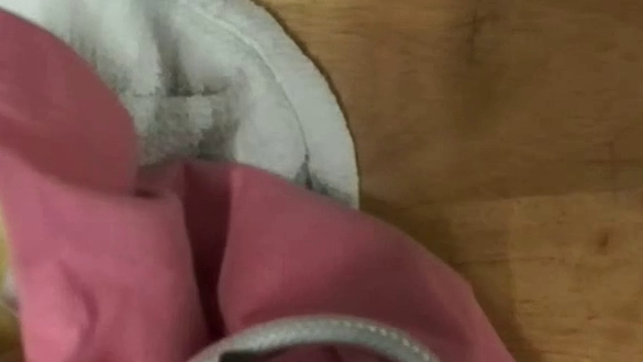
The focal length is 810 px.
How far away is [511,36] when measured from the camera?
0.213 m

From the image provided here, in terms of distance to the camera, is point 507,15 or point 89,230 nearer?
point 89,230

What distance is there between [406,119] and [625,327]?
0.087 metres

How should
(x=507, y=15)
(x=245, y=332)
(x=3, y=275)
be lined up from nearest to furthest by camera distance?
1. (x=245, y=332)
2. (x=3, y=275)
3. (x=507, y=15)

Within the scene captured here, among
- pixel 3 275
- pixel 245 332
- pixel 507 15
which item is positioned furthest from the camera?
pixel 507 15

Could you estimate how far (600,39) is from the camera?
211 mm

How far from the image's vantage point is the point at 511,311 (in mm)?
229

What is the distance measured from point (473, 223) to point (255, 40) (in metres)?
0.077

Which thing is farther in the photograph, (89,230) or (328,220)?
(328,220)

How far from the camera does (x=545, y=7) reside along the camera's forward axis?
21.1cm

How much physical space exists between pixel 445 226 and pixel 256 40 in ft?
0.236

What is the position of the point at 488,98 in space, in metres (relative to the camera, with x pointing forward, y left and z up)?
(0.217, -0.044, 0.021)

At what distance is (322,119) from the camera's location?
217mm

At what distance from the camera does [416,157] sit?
0.222m

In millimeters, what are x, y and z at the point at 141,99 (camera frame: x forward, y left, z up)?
(221, 49, 22)

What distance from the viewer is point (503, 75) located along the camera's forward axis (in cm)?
21.5

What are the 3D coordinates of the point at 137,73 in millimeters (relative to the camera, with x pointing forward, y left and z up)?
(220, 49, 28)

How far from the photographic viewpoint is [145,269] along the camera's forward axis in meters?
0.175

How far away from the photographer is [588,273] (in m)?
0.224

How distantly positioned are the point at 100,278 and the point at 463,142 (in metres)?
0.104

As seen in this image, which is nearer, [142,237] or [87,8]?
[142,237]

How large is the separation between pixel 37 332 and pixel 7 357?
0.067 ft

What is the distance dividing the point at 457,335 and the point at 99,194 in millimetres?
85
